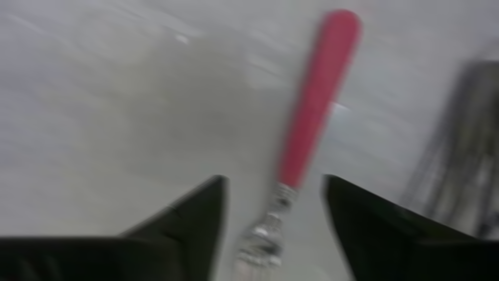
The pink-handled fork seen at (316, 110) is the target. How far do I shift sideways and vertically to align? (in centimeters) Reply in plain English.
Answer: Pointing the fingers straight at the pink-handled fork seen at (316, 110) calls for a shift of 2.4 cm right and 2.4 cm up.
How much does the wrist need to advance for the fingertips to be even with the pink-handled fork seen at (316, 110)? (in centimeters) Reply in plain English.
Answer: Measured along the approach axis, the fingertips are short of the pink-handled fork seen at (316, 110) by 3.6 cm.
